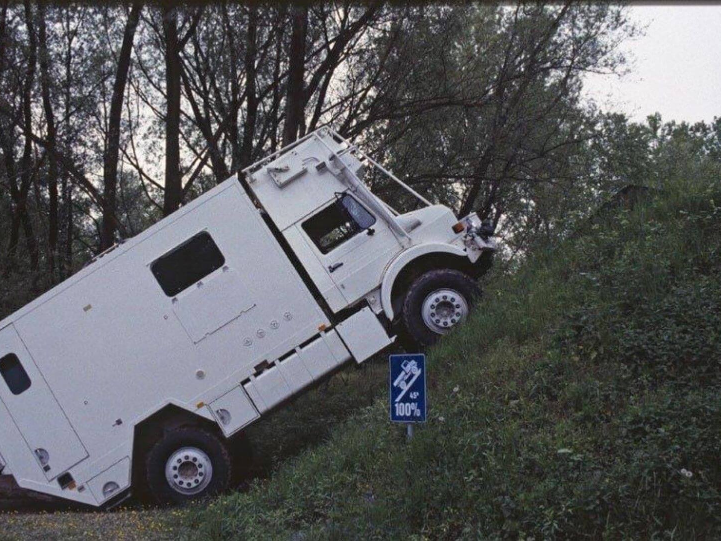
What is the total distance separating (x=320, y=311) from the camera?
10.8 meters

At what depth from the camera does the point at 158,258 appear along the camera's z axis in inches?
424

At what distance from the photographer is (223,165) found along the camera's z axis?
1939cm

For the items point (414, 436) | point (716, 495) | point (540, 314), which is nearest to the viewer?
point (716, 495)

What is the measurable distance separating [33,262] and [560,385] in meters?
16.7

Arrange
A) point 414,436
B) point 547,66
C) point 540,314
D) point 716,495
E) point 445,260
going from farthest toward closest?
point 547,66
point 445,260
point 540,314
point 414,436
point 716,495

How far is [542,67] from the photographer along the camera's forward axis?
19.1 metres

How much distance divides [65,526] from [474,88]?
13685 millimetres

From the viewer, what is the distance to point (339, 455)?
881 cm

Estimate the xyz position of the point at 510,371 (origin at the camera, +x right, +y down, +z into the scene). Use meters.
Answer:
(1.63, 1.10, 8.82)

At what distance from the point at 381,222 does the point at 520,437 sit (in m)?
4.56

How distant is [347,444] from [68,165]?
11.3 meters

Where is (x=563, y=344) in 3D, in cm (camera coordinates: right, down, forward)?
(222, 80, 883)

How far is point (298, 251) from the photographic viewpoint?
11.0 m

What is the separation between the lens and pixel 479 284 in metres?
13.4

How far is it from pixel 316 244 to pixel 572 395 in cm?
449

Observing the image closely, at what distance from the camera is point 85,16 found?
18.3 m

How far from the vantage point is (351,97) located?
19.3m

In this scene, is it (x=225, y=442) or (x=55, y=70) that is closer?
(x=225, y=442)

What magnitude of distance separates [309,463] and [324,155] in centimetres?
438

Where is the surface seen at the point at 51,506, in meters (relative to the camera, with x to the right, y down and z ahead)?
(-4.51, 3.45, 11.92)

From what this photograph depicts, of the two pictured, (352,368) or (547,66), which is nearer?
(352,368)

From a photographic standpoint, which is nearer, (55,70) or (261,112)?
(55,70)
